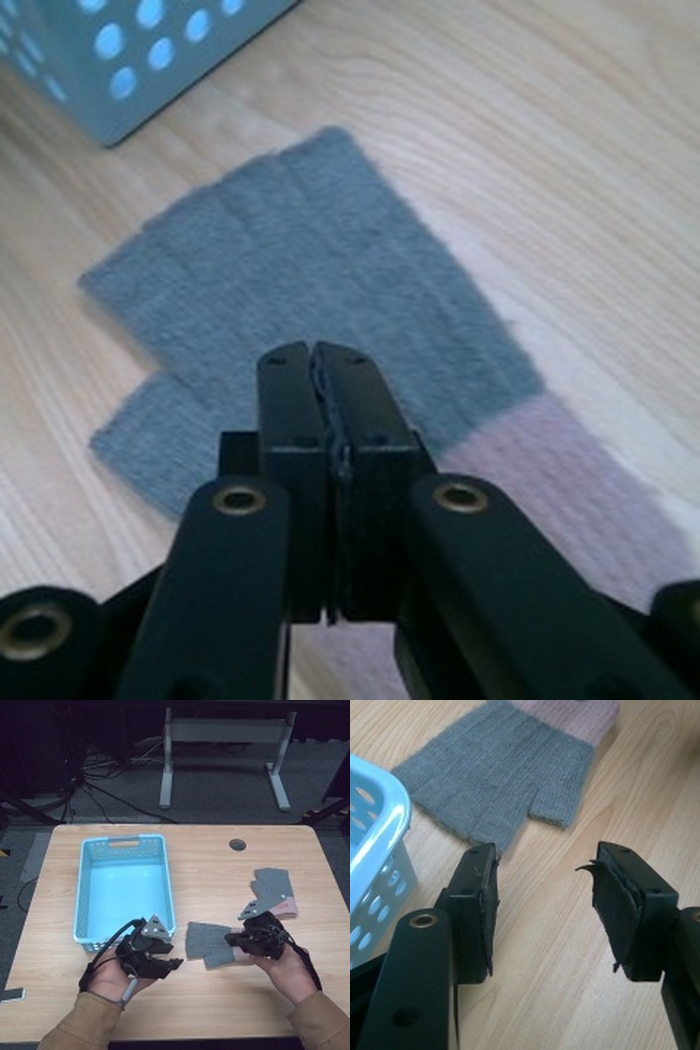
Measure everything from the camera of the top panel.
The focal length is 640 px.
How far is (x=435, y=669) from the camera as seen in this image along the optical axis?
67 mm

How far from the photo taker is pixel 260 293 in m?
0.176

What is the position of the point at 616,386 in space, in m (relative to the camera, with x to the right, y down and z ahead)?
(0.069, 0.010, 0.179)

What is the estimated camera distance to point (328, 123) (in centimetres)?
20.5

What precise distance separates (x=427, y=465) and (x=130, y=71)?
0.153 metres

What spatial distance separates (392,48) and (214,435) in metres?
0.145

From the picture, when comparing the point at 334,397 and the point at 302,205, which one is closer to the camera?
the point at 334,397

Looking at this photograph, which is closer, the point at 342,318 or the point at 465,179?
the point at 342,318

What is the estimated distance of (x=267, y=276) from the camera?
0.178 meters

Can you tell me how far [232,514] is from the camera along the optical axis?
0.066m

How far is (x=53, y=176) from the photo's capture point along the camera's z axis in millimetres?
192

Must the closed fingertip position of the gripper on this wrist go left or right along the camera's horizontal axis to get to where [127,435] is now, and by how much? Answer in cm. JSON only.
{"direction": "left", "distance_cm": 5.1}

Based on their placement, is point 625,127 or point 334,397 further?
point 625,127

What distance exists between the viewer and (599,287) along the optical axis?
189mm

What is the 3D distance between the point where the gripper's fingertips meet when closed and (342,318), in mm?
63

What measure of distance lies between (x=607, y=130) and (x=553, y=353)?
0.079 m

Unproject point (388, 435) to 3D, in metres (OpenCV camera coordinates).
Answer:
(0.005, 0.010, 0.079)

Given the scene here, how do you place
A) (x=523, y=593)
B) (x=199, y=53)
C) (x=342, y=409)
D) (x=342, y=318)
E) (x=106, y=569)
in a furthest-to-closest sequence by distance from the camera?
(x=199, y=53) > (x=342, y=318) > (x=106, y=569) > (x=342, y=409) > (x=523, y=593)

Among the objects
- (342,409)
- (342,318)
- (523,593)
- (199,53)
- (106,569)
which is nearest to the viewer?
(523,593)

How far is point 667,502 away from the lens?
0.168 m

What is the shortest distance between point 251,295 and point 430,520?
0.118 meters

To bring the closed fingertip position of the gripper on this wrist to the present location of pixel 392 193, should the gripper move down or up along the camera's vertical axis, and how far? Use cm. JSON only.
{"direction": "up", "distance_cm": 5.2}

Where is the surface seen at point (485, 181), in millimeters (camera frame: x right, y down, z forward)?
(40, -51, 200)

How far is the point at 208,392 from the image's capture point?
0.166m

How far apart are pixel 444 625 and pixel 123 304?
0.449ft

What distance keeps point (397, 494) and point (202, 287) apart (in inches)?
4.55

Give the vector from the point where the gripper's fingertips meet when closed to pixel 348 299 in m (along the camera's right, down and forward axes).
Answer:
(0.007, -0.020, 0.063)
